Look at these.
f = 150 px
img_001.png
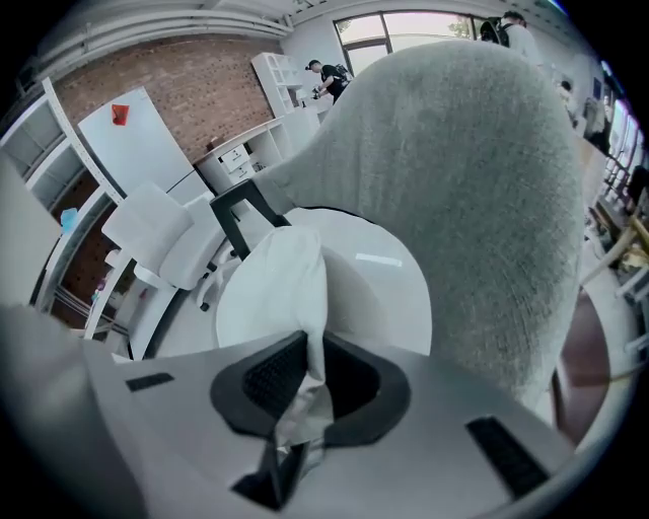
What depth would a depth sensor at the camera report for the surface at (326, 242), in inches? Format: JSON {"estimate_in": 38.8}
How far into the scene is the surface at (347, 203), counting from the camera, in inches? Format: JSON {"estimate_in": 10.8}
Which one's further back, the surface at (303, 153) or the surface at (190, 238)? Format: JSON {"estimate": "surface at (190, 238)"}
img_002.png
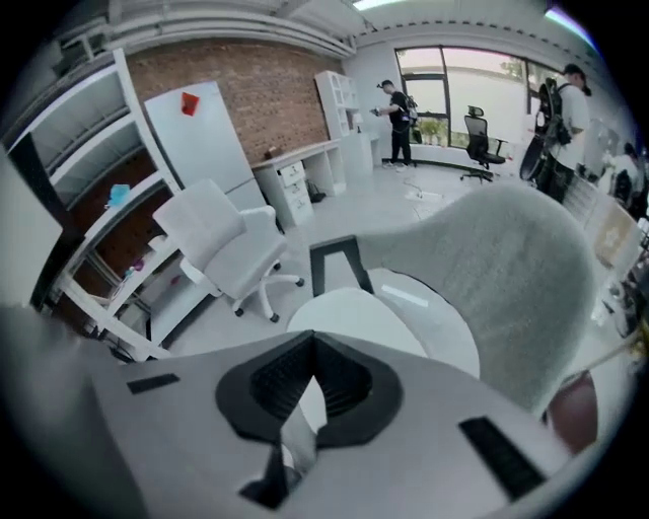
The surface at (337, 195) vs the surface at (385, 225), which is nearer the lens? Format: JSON {"estimate": "surface at (385, 225)"}
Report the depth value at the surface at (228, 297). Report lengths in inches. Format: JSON {"estimate_in": 45.0}
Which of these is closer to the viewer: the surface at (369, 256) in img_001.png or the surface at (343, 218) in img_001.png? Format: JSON {"estimate": "surface at (369, 256) in img_001.png"}
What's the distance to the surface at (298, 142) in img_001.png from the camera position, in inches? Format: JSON {"estimate_in": 87.0}
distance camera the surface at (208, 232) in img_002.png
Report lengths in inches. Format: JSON {"estimate_in": 32.5}
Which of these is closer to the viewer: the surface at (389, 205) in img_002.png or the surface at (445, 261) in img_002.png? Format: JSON {"estimate": "surface at (445, 261) in img_002.png"}
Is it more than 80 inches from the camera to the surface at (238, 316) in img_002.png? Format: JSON {"estimate": false}
